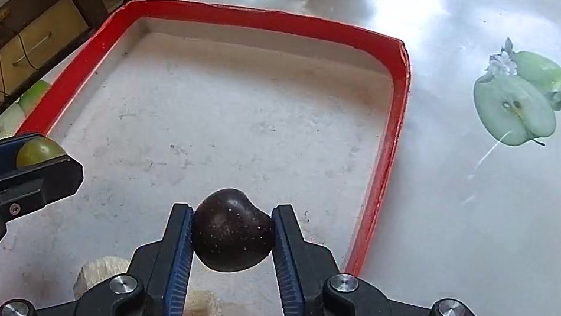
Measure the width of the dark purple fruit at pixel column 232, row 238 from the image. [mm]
Around 27 mm across.

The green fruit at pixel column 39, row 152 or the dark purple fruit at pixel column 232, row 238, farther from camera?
The green fruit is deeper.

